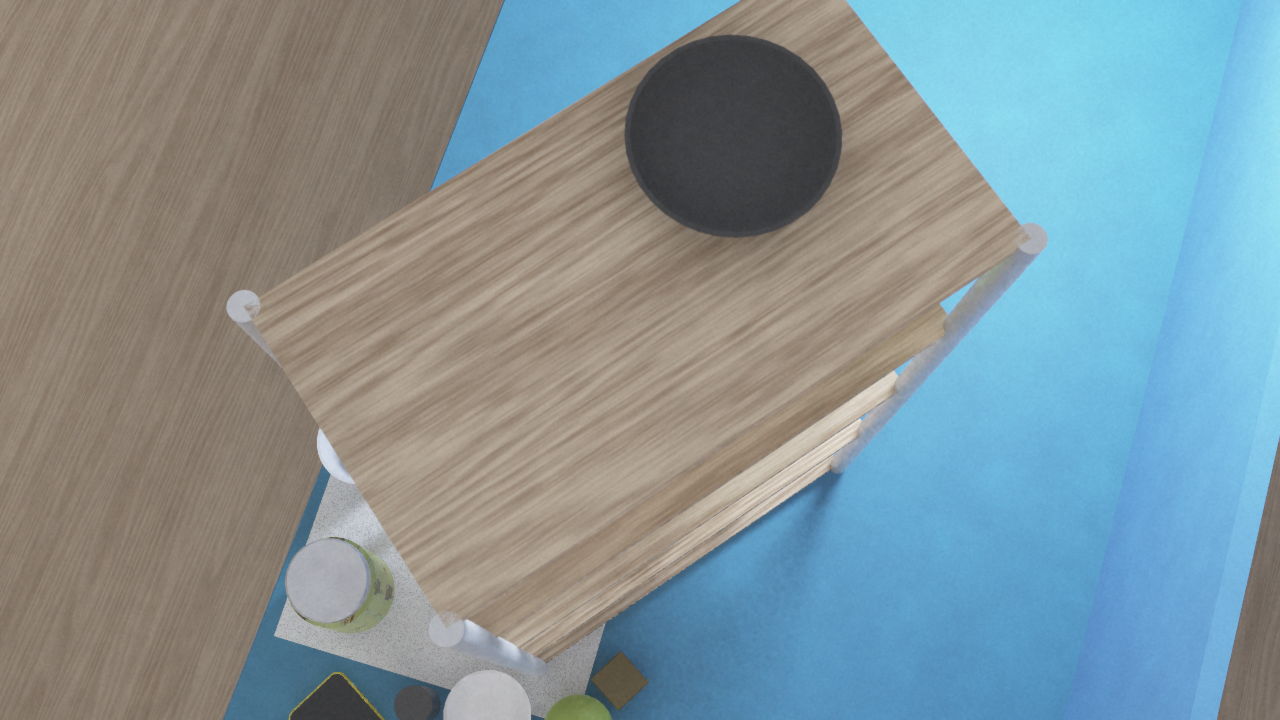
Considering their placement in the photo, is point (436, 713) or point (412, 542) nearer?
point (412, 542)

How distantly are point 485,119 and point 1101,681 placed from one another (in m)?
0.876

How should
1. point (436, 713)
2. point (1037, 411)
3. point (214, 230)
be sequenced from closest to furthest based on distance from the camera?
point (436, 713) < point (1037, 411) < point (214, 230)

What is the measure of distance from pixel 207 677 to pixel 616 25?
3.847ft

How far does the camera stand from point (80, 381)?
7.226 feet

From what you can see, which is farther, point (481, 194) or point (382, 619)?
point (382, 619)

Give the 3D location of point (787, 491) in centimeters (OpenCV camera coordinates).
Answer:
(15.4, 13.7, 145.2)

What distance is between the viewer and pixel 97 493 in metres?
2.160

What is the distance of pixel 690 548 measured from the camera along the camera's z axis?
1.258 meters

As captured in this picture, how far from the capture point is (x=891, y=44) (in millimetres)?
1593

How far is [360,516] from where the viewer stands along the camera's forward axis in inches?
57.41

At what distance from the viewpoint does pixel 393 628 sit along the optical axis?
4.693 feet

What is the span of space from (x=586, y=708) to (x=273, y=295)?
0.726 meters

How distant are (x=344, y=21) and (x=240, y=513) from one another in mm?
843

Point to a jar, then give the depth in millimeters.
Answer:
(339,585), 1309 millimeters

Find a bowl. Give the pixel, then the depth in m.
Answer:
(733, 136), 0.770 m

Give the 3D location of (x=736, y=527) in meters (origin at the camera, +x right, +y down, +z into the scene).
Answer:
(0.100, 0.173, 1.443)

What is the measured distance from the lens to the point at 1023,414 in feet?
4.886

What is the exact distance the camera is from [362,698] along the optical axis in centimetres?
140.6
